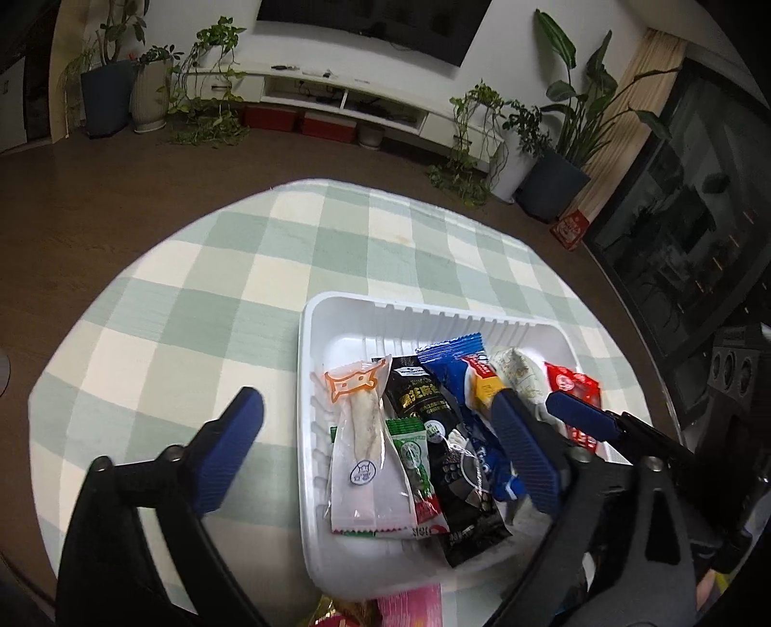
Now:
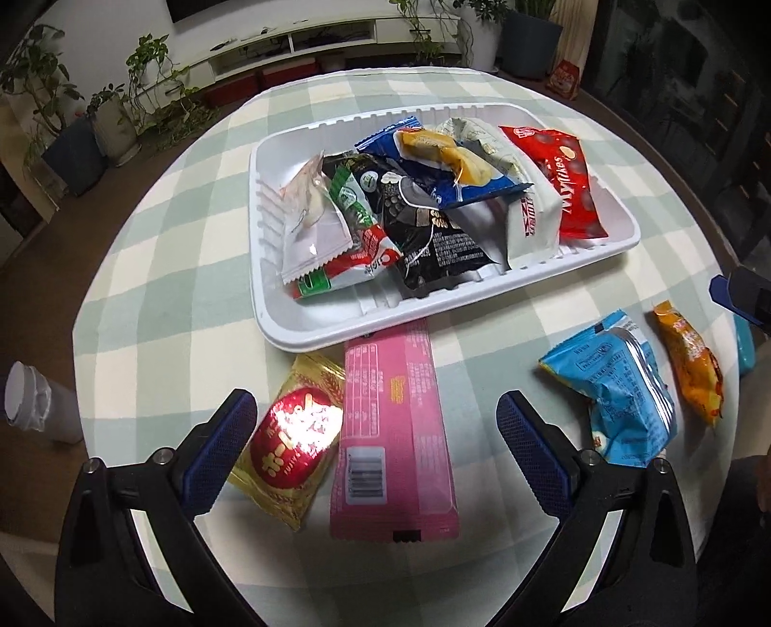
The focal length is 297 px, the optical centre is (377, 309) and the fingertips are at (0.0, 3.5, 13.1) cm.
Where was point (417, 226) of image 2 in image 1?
[466, 502]
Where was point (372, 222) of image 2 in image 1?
[430, 490]
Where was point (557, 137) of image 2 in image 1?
[589, 393]
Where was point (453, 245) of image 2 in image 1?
[488, 524]
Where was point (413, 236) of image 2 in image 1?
[459, 507]
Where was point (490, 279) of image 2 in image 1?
[502, 551]
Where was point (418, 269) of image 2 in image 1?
[458, 545]
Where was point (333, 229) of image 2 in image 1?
[399, 500]
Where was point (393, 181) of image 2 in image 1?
[457, 447]
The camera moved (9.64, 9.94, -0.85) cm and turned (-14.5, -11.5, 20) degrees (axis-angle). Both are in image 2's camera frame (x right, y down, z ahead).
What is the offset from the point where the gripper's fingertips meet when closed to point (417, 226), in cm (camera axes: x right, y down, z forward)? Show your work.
In image 1: (466, 502)
Lens distortion: too large to triangulate
Depth by eye ≈ 16.6 cm
Right of the camera ≈ 2.3 cm
Down from the camera ≈ -4.8 cm
Offset = (right, down, depth) - fingertips = (2.3, -4.8, 16.6) - (0.0, 3.5, 13.1) = (2.3, -8.3, 3.5) cm
Between the fingers? no
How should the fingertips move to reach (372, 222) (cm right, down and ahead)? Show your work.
In image 1: (430, 490)
Lens distortion: too large to triangulate
Depth by eye ≈ 17.1 cm
Right of the camera ≈ -0.3 cm
Down from the camera ≈ -5.2 cm
Offset = (right, down, depth) - fingertips = (-0.3, -5.2, 17.1) - (0.0, 3.5, 13.1) = (-0.3, -8.7, 4.0) cm
Between the fingers? no
